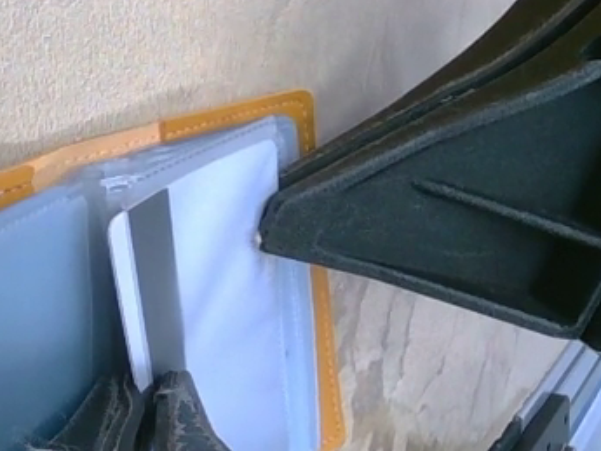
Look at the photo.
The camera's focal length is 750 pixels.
1. When you look at this photo, can you tell me which of the two, pixel [366, 84] or pixel [18, 2], is positioned farther away from the camera that took it?
pixel [366, 84]
2. Estimate depth: pixel [359, 413]. Use meters. No need to be exact.
0.26
3. please estimate depth for pixel [499, 75]
Use meters. No need to be exact.
0.18
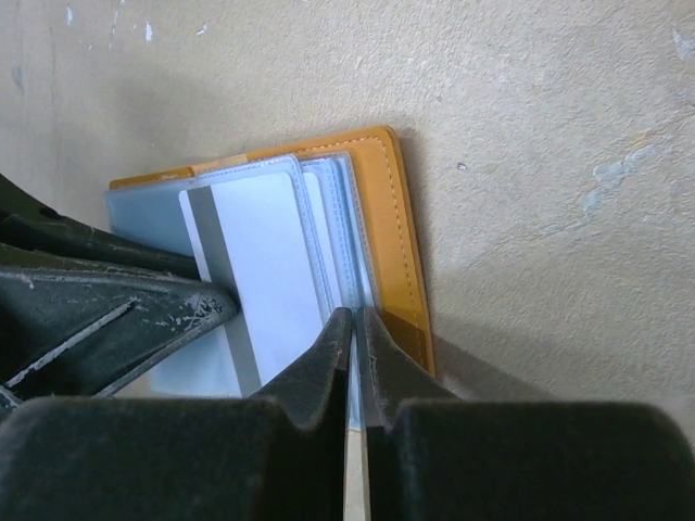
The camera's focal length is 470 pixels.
4. When you look at this photo, can you tell me which of the two, pixel [508, 355] or pixel [4, 223], is positioned farther away from the camera that took it?
pixel [4, 223]
5. Estimate depth: pixel [544, 255]. Use meters. No need to be exact.
0.12
6. please estimate depth for pixel [75, 237]
Use meters. No need to be exact.
0.18
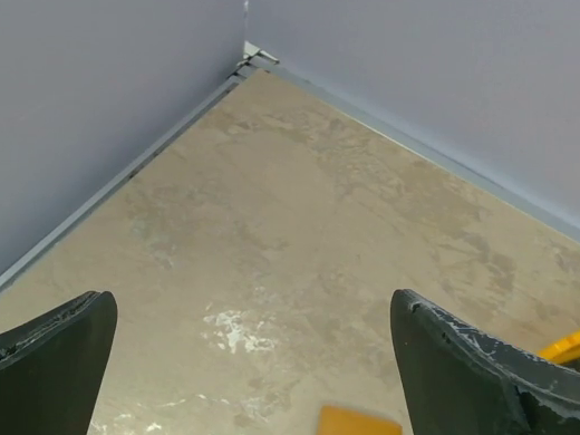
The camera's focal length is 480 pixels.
7. When you look at this photo, can you tell me which of the two, pixel [370, 290] or pixel [505, 382], is positioned farther away from the camera that took it?
pixel [370, 290]
8. Estimate depth: pixel [264, 300]. Use meters. No need to be exact.
0.52
9. please estimate depth for pixel [237, 87]
Use meters. No need to be exact.
0.69
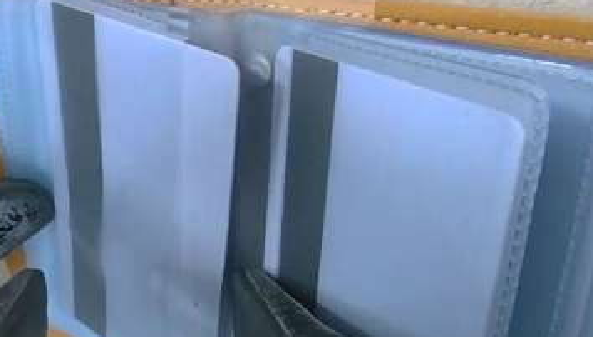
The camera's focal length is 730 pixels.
10. When you look at this photo, can you tell me which of the two, pixel [170, 254] or pixel [444, 141], is positioned farther away from the camera that took it?
pixel [170, 254]
11. Estimate depth: pixel [19, 233]. Use meters. No need to be exact.
0.17
12. please estimate depth for pixel [9, 243]
Use meters. No need to be exact.
0.17
